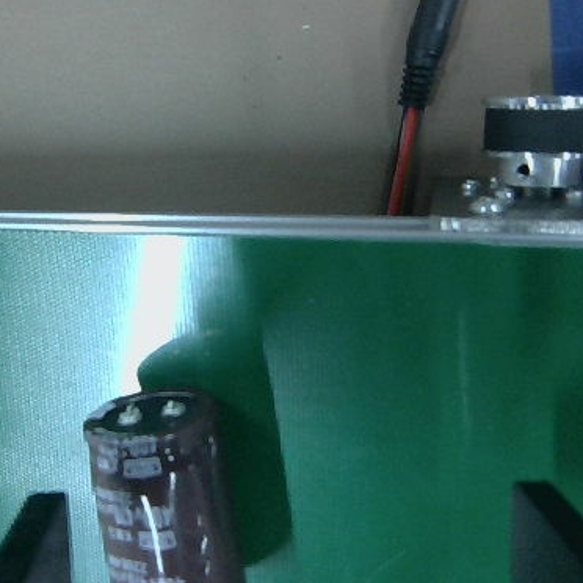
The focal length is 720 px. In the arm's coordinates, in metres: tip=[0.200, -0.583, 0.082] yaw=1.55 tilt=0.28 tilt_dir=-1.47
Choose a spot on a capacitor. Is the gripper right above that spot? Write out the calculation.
Capacitor: at (173, 558)
Spot straight below the gripper: (297, 472)
Offset right in the image ≈ -0.024 m
Offset up in the image ≈ -0.012 m
Image right, in the arm's axes = (cos(yaw), sin(yaw)) = (cos(1.55), sin(1.55)) = (0.021, 1.000)
Image up, in the arm's axes = (-sin(yaw), cos(yaw)) = (-1.000, 0.021)
Move = offset right * image right + offset up * image up = -0.024 * (0.021, 1.000) + (-0.012) * (-1.000, 0.021) = (0.011, -0.024) m
Target = tip + move = (0.200, -0.583) + (0.011, -0.024) = (0.211, -0.607) m
Distance to move = sqrt(0.011^2 + (-0.024)^2) = 0.026 m
Lined up (within 0.02 m)? 0.026 >= 0.02, so no
